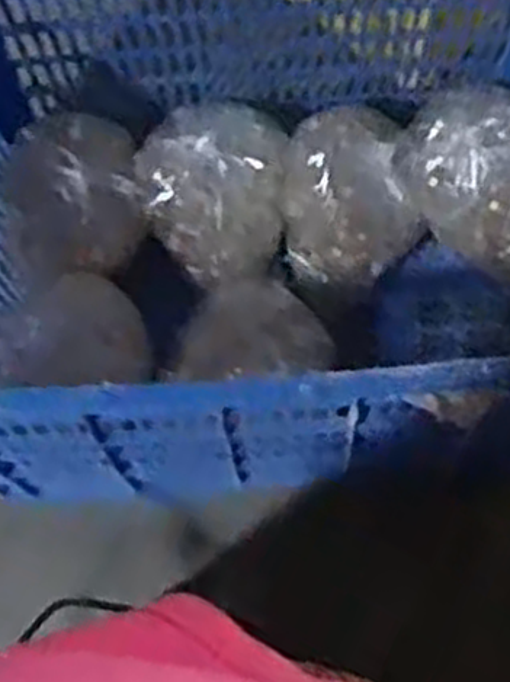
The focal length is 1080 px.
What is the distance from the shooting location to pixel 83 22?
107.3 cm

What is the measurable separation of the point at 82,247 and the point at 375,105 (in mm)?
367

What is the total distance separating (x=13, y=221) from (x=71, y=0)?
9.96 inches

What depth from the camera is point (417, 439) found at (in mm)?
1143

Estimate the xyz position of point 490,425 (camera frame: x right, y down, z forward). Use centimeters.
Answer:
(24.1, 8.5, 112.8)

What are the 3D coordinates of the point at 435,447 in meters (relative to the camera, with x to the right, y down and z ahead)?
(0.186, 0.108, 1.142)

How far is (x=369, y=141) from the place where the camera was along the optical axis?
112.3 cm

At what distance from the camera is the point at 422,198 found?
1125mm

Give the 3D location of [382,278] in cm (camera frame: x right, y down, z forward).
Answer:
(14.0, -6.9, 118.4)

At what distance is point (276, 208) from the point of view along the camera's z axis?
45.72 inches

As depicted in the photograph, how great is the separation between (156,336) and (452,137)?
0.377 metres

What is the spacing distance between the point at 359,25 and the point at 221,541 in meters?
0.549

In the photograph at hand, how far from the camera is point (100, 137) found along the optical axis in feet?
3.861

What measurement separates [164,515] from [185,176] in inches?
13.62

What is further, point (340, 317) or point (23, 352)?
point (340, 317)

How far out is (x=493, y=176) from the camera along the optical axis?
1.112m

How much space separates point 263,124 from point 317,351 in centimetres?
24.4

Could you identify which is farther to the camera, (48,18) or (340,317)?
(340,317)

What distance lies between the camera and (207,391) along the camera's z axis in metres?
0.885

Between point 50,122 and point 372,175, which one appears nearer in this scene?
point 372,175

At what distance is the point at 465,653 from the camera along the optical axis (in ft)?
3.675
